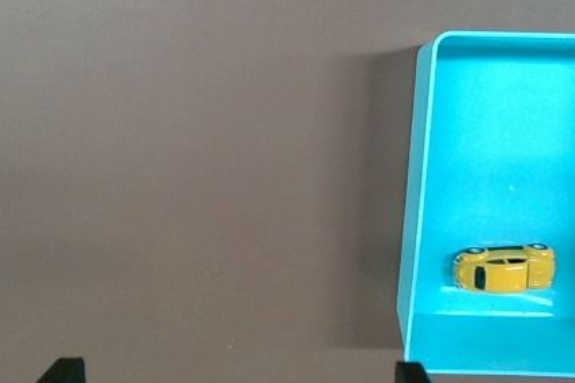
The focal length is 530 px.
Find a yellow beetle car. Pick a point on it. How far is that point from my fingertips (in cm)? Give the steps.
Where the fingertips would meet: pixel (245, 372), depth ≈ 16.4 cm
Yellow beetle car: pixel (514, 268), depth ≈ 54.7 cm
Forward = object depth − fingertip depth = 54.7 − 16.4 = 38.3 cm
Right of the fingertips ≈ 25.5 cm
Down from the fingertips ≈ 3.1 cm
Total distance = √(forward² + right² + down²) = √(38.3² + 25.5² + 3.1²) = 46.1 cm
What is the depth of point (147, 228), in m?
0.587
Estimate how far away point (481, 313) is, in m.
0.601
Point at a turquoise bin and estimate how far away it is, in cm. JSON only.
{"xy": [563, 141], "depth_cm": 54.7}
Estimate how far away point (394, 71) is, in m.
0.535
